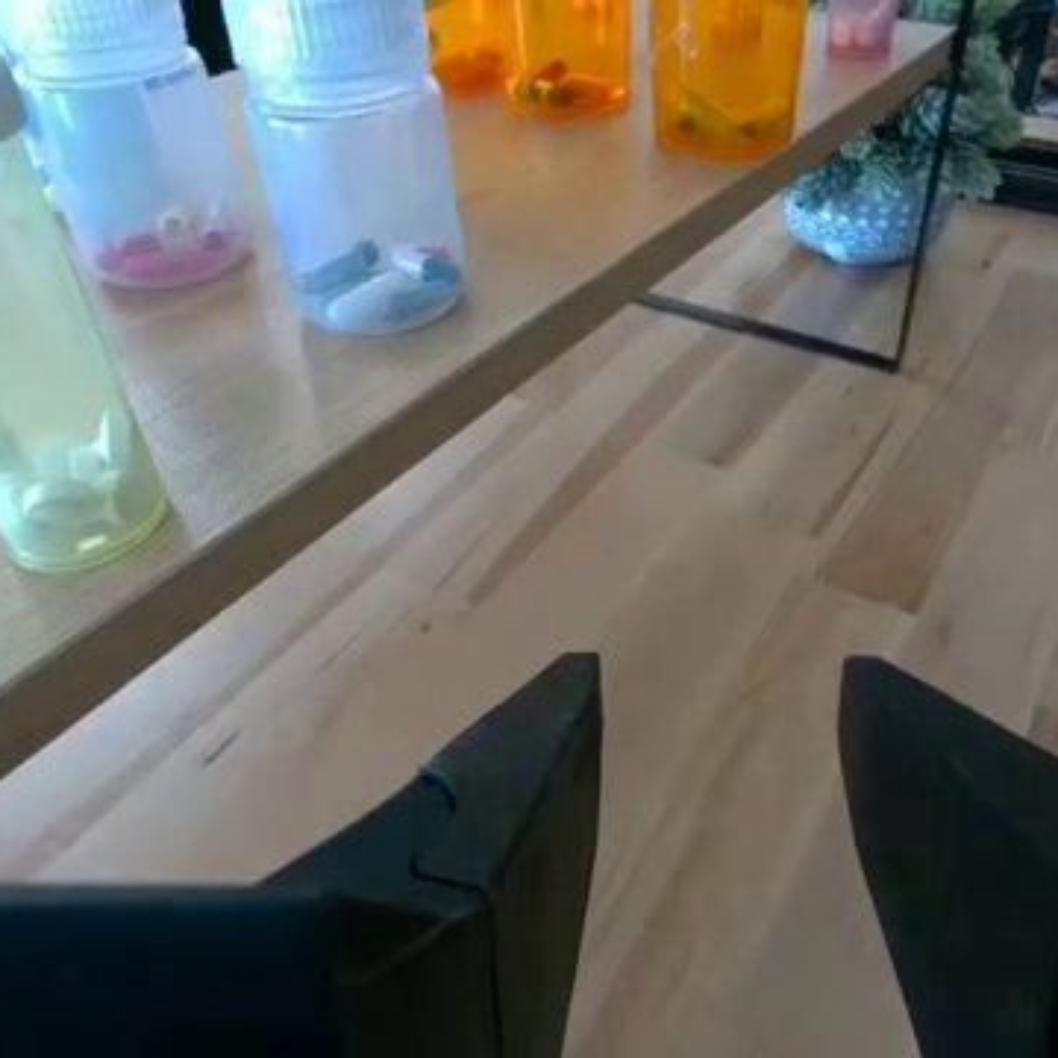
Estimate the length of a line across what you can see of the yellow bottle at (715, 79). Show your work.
Physical size ≈ 3.9 cm
Opposite edges: (653, 79), (797, 79)
Size in pixels = 797 − 653 = 144 px
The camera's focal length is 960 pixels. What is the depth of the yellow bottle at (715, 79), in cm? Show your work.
Distance from the camera = focal length × physical size / size in pixels = 960 × 3.9 / 144 = 26.0 cm
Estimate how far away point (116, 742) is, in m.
0.290
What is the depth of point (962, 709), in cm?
9.0
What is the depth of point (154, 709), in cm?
30.0
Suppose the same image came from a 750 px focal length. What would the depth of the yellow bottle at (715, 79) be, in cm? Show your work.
Distance from the camera = focal length × physical size / size in pixels = 750 × 3.9 / 144 = 20.3 cm
